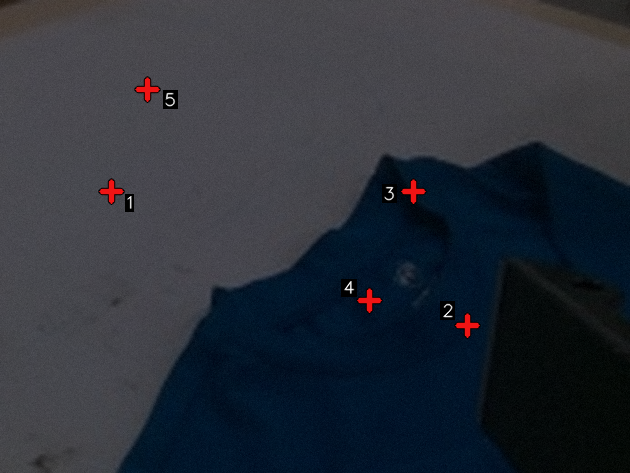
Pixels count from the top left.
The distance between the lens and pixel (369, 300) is 29.7 cm.
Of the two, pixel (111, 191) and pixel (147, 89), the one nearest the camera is pixel (111, 191).
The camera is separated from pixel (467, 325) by 29.6 cm.
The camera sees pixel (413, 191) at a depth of 35.0 cm.
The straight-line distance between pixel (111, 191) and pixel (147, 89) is 10.0 cm.
